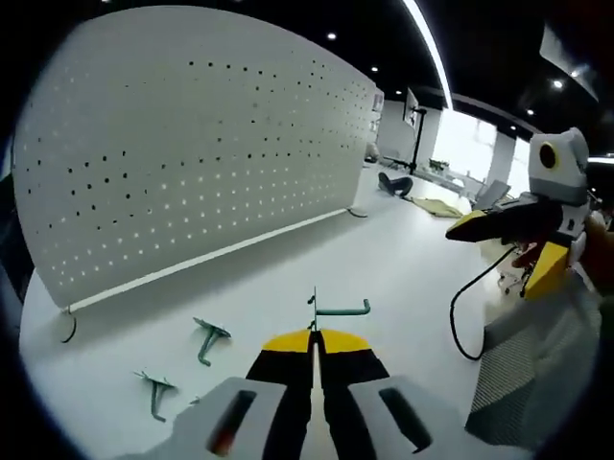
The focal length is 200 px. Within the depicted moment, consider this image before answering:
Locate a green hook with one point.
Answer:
[340, 311]

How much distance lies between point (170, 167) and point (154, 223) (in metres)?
0.075

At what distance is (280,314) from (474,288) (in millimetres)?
379

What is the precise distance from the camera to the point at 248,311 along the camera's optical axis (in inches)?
8.74

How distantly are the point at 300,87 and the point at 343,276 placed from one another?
1.046ft

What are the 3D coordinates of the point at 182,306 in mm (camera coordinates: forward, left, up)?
(203, 160, -89)

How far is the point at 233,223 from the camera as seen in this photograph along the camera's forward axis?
0.307 meters

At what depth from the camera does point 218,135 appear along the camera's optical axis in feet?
0.724

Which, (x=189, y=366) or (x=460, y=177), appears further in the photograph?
(x=460, y=177)

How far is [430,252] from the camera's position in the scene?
0.419 m

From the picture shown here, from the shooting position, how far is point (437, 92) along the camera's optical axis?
10.325ft

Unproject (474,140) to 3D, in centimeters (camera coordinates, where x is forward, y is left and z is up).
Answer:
(347.3, -410.0, 238.7)

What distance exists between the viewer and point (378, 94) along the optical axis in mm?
3951

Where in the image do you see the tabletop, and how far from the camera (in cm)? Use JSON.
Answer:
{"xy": [403, 259], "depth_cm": 37.8}

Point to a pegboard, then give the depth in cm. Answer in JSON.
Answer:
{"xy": [192, 144], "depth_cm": 20.0}

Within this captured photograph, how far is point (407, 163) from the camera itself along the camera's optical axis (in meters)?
1.828

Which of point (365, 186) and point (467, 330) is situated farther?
point (365, 186)

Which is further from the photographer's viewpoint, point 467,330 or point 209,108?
point 467,330

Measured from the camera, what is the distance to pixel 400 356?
18.7 cm

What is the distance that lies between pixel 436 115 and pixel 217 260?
6.023m
